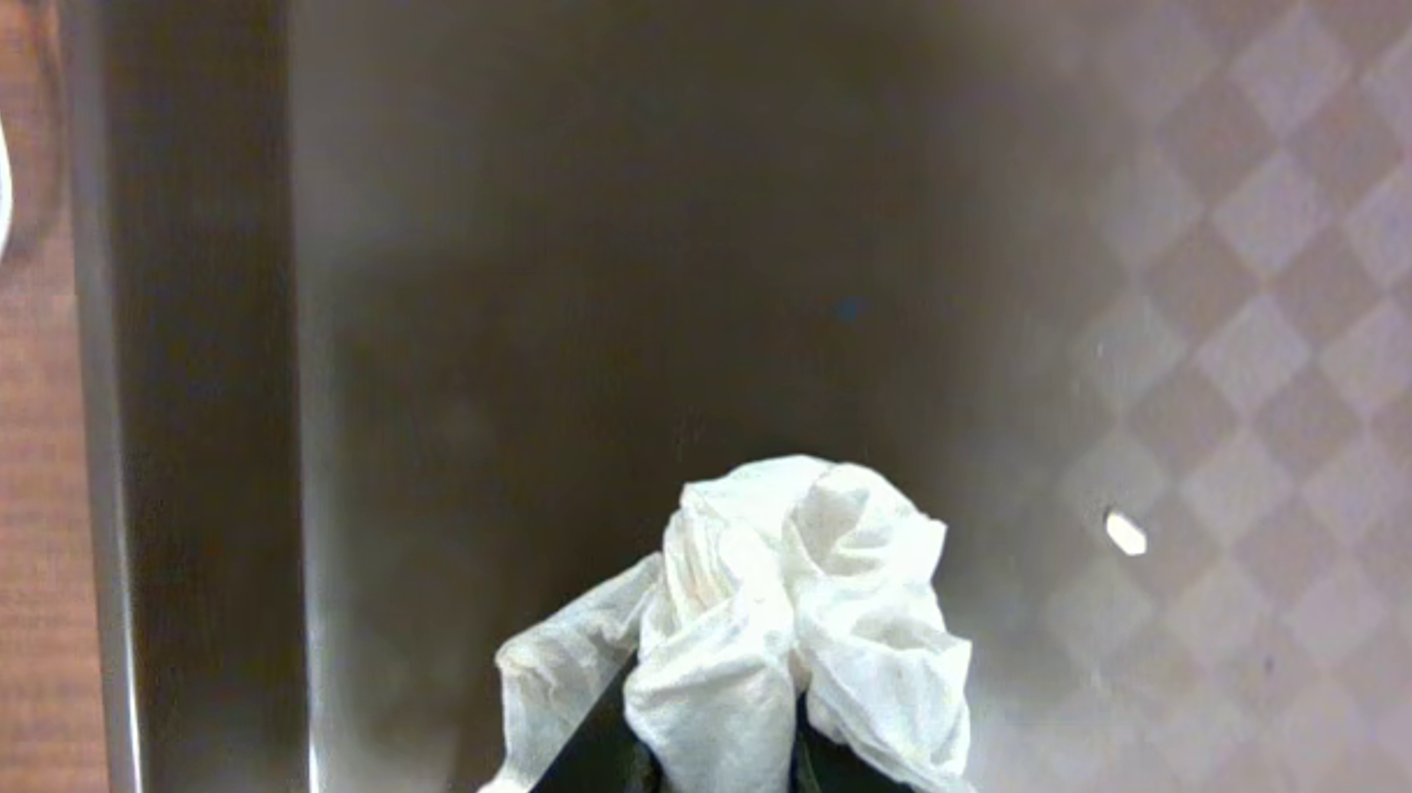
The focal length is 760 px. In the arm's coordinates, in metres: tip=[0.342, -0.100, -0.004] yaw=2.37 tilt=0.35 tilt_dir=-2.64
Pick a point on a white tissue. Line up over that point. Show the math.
White tissue: pixel (838, 568)
Where the gripper would land: (704, 685)
Offset right in the image ~ 0.014 m
Offset up in the image ~ 0.018 m
Image right, in the arm's axes = (cos(yaw), sin(yaw)) = (cos(2.37), sin(2.37)) = (-0.717, 0.697)
Image up, in the arm's axes = (-sin(yaw), cos(yaw)) = (-0.697, -0.717)
Move = offset right * image right + offset up * image up = 0.014 * (-0.717, 0.697) + 0.018 * (-0.697, -0.717) = (-0.023, -0.003) m
New position = tip + move = (0.342, -0.100) + (-0.023, -0.003) = (0.319, -0.103) m
Length of the move = sqrt((-0.023)**2 + (-0.003)**2) = 0.023 m
Lined up already (within 0.02 m)? 0.023 >= 0.02, so no
